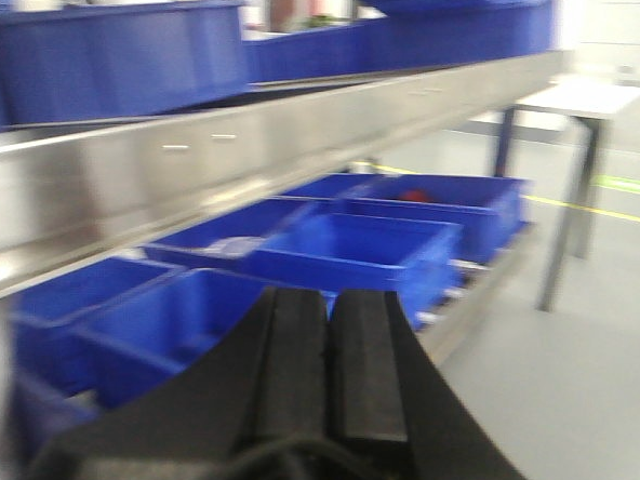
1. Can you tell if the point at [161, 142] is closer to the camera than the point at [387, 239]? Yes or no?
yes
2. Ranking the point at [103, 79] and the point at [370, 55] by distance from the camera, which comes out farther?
The point at [370, 55], it's more distant.
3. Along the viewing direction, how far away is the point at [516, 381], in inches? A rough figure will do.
It's 67 inches away.
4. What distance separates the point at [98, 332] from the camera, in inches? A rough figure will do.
41 inches from the camera.
